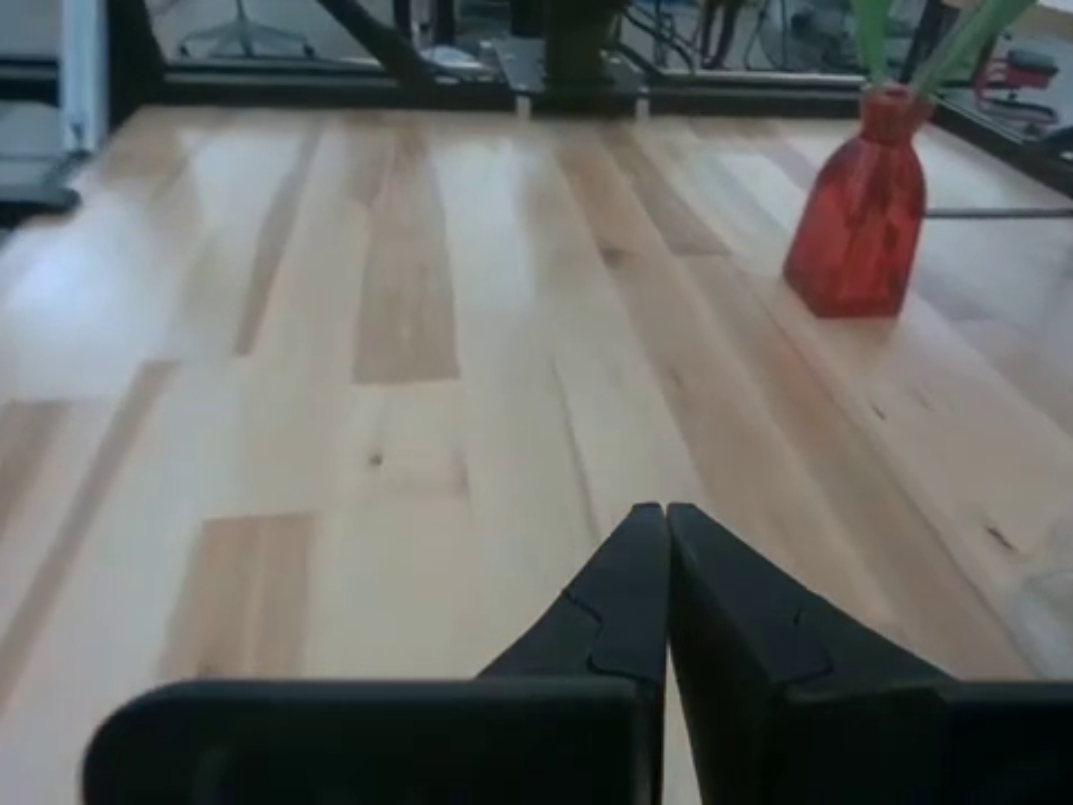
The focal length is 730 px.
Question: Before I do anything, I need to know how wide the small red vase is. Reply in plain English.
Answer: The width of the small red vase is 2.2 in.

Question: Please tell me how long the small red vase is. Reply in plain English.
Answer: Tip to tip, the small red vase measures about 4.5 in.

